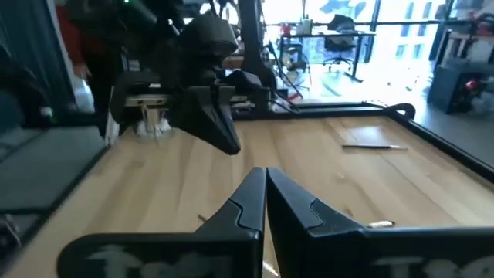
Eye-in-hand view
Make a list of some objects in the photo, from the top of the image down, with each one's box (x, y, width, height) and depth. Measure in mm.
- black office chair: [323, 15, 32, 55]; 4165 mm
- clear glass: [371, 24, 67, 39]; 4150 mm
- desk: [280, 30, 96, 52]; 4156 mm
- small white object: [40, 107, 12, 10]; 667 mm
- desk: [4, 117, 490, 161]; 478 mm
- small white object: [367, 220, 28, 9]; 355 mm

